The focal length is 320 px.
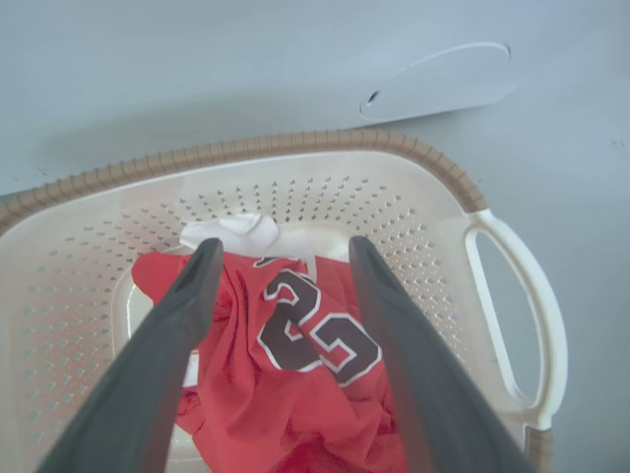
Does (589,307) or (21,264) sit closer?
(21,264)

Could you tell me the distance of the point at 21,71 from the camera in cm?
14.0

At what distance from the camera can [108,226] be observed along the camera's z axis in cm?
20.7

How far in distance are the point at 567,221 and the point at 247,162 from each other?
1.180 ft

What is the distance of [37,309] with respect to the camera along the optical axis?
0.594ft

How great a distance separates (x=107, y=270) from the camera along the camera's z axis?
0.235 m

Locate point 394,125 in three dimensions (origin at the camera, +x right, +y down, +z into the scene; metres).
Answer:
(0.077, -0.109, 0.322)

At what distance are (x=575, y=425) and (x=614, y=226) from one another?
8.40 inches

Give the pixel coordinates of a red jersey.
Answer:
(302, 341)

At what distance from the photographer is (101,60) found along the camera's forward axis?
5.76 inches

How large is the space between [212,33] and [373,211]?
0.177 meters

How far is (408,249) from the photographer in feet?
0.949

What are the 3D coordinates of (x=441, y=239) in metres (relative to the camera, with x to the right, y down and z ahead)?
(0.094, 0.002, 0.249)

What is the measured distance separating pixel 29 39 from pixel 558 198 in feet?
1.507

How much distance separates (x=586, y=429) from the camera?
12.96 inches

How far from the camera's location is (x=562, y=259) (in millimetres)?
356
